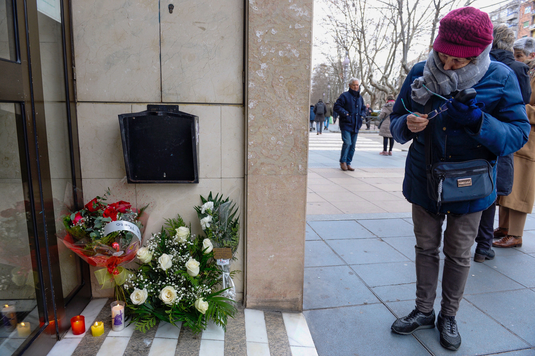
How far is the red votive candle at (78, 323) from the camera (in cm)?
244.3
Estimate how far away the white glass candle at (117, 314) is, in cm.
249.2
